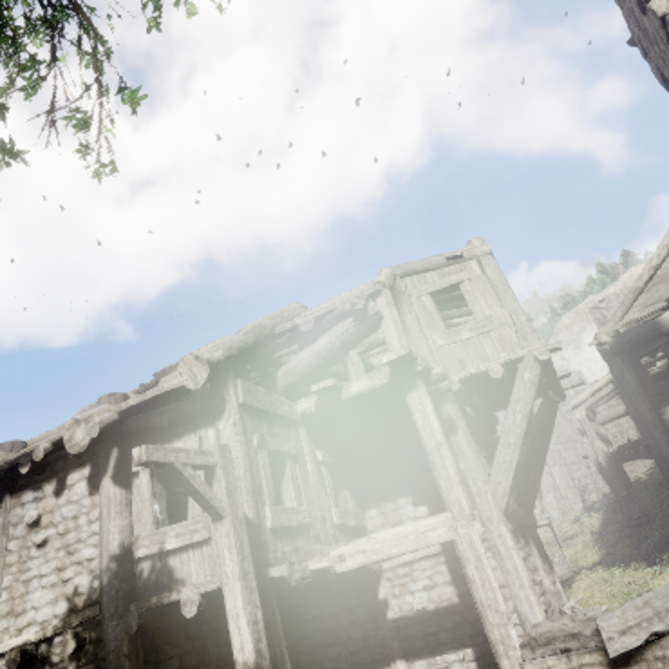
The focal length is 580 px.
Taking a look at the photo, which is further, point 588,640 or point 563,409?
point 563,409

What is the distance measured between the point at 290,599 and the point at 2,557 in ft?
19.0

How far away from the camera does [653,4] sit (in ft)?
30.6

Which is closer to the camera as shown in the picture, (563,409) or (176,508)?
(176,508)

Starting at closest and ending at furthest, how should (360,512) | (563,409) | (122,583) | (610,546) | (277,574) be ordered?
(277,574) → (122,583) → (360,512) → (610,546) → (563,409)

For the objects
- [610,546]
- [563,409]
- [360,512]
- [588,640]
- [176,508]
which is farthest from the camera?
[563,409]

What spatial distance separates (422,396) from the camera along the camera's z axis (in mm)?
10625

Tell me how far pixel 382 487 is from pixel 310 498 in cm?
247

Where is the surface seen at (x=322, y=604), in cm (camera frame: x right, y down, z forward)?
(-30, 554, 1246)

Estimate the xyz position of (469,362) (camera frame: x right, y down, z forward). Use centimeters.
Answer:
(288, 57, 1284)

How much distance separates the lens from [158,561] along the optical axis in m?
8.88

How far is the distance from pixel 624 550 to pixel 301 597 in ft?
37.4

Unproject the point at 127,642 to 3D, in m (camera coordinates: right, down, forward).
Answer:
(-2.98, 4.35, 8.45)

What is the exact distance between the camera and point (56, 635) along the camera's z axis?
8.99m

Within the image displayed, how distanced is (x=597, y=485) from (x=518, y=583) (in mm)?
33880

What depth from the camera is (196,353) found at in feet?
29.0

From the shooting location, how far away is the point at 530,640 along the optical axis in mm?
6635

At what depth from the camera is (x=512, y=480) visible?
470 inches

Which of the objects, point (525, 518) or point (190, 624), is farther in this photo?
point (525, 518)

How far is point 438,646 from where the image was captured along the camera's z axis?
11414 millimetres

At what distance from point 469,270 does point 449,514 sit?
5.80 meters

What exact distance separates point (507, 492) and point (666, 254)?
38.3 feet

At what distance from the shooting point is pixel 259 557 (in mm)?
8356
